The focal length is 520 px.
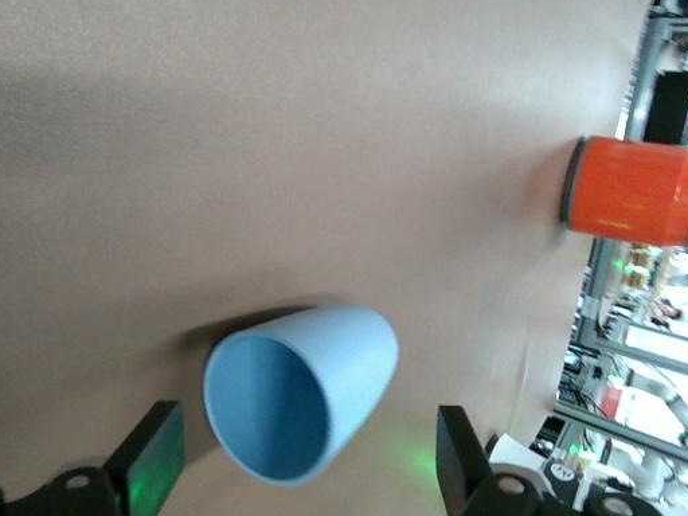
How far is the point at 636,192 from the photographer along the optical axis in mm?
841

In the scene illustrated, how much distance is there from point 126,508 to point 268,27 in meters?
0.212

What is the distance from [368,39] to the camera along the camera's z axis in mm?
319

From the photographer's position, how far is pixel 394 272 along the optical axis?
0.425 meters

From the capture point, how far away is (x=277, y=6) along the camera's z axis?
0.249 meters

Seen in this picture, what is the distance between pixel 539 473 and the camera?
0.846m

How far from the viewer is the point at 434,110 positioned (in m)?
0.416

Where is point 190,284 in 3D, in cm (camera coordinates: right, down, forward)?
(-7.3, 1.2, 24.8)

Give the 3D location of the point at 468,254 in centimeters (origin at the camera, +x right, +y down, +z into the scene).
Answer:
(13.5, -0.4, 56.7)

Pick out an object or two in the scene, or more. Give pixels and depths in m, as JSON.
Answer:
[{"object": "cup", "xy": [300, 393], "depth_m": 0.303}]

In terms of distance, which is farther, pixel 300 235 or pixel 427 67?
pixel 427 67

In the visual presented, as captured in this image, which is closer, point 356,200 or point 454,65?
point 356,200

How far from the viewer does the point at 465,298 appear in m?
0.593

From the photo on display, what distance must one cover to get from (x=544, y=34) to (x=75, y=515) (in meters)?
0.665

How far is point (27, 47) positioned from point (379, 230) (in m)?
0.262

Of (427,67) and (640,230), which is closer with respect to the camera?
(427,67)

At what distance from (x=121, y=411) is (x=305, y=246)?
13.7 centimetres

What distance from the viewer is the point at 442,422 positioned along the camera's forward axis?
14.5 centimetres
